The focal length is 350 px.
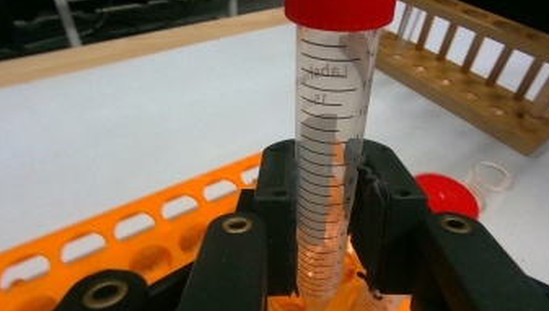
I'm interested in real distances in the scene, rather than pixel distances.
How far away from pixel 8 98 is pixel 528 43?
440mm

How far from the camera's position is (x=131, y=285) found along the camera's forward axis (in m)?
0.061

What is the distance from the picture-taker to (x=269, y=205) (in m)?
0.073

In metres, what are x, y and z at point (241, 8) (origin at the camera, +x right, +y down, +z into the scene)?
(-0.194, -0.883, 2.148)

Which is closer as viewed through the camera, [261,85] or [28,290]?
[28,290]

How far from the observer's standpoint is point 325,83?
66 mm

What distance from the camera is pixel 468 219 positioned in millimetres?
73

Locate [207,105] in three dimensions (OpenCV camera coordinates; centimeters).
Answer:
(-6.1, -4.7, 33.1)

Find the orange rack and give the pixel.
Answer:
(142, 232)

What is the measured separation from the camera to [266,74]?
0.377m

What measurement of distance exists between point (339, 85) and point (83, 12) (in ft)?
7.365

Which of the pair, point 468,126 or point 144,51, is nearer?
point 468,126

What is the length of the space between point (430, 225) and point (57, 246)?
0.159m

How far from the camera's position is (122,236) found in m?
0.222

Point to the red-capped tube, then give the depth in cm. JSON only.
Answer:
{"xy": [334, 109], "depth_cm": 6.9}

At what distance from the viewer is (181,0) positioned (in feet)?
7.040

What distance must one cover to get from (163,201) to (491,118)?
29.0 cm

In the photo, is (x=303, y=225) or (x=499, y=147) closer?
(x=303, y=225)

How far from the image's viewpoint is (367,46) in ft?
0.204
